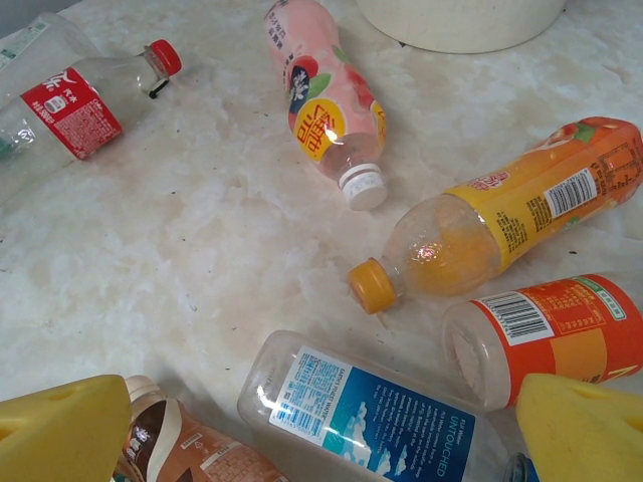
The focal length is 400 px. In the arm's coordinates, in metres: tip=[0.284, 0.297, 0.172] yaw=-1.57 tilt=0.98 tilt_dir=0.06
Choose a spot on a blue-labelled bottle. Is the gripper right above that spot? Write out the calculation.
Blue-labelled bottle: at (372, 412)
Spot straight below the gripper: (342, 433)
Offset right in the image ≈ 0.014 m
Offset up in the image ≈ 0.009 m
Image right, in the arm's axes = (cos(yaw), sin(yaw)) = (cos(-1.57), sin(-1.57)) = (0.001, -1.000)
Image up, in the arm's axes = (-sin(yaw), cos(yaw)) = (1.000, 0.001)
Move = offset right × image right + offset up × image up = 0.014 × (0.001, -1.000) + 0.009 × (1.000, 0.001) = (0.009, -0.014) m
New position = tip + move = (0.284, 0.297) + (0.009, -0.014) = (0.293, 0.283) m
Length of the move = √(0.009² + (-0.014)²) = 0.017 m
Lined up (within 0.02 m)? 0.017 < 0.02, so yes
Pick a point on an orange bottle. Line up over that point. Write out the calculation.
Orange bottle: at (522, 206)
Spot straight below the gripper: (342, 433)
Offset right in the image ≈ 0.109 m
Offset up in the image ≈ 0.118 m
Image right, in the arm's axes = (cos(yaw), sin(yaw)) = (cos(-1.57), sin(-1.57)) = (0.001, -1.000)
Image up, in the arm's axes = (-sin(yaw), cos(yaw)) = (1.000, 0.001)
Move = offset right × image right + offset up × image up = 0.109 × (0.001, -1.000) + 0.118 × (1.000, 0.001) = (0.118, -0.109) m
New position = tip + move = (0.284, 0.297) + (0.118, -0.109) = (0.402, 0.188) m
Length of the move = √(0.118² + (-0.109)²) = 0.161 m
Lined up before the move (within 0.02 m)? 0.161 ≥ 0.02, so no
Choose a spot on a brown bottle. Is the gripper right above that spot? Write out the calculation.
Brown bottle: at (192, 453)
Spot straight below the gripper: (342, 433)
Offset right in the image ≈ -0.075 m
Offset up in the image ≈ -0.007 m
Image right, in the arm's axes = (cos(yaw), sin(yaw)) = (cos(-1.57), sin(-1.57)) = (0.001, -1.000)
Image up, in the arm's axes = (-sin(yaw), cos(yaw)) = (1.000, 0.001)
Move = offset right × image right + offset up × image up = -0.075 × (0.001, -1.000) + (-0.007) × (1.000, 0.001) = (-0.007, 0.075) m
New position = tip + move = (0.284, 0.297) + (-0.007, 0.075) = (0.277, 0.372) m
Length of the move = √((-0.007)² + 0.075²) = 0.075 m
Lined up (within 0.02 m)? 0.075 ≥ 0.02, so no
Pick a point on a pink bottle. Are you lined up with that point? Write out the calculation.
Pink bottle: at (327, 100)
Spot straight below the gripper: (342, 433)
Offset right in the image ≈ -0.004 m
Offset up in the image ≈ 0.209 m
Image right, in the arm's axes = (cos(yaw), sin(yaw)) = (cos(-1.57), sin(-1.57)) = (0.001, -1.000)
Image up, in the arm's axes = (-sin(yaw), cos(yaw)) = (1.000, 0.001)
Move = offset right × image right + offset up × image up = -0.004 × (0.001, -1.000) + 0.209 × (1.000, 0.001) = (0.209, 0.004) m
New position = tip + move = (0.284, 0.297) + (0.209, 0.004) = (0.493, 0.301) m
Length of the move = √(0.209² + 0.004²) = 0.209 m
Lined up (within 0.02 m)? 0.209 ≥ 0.02, so no
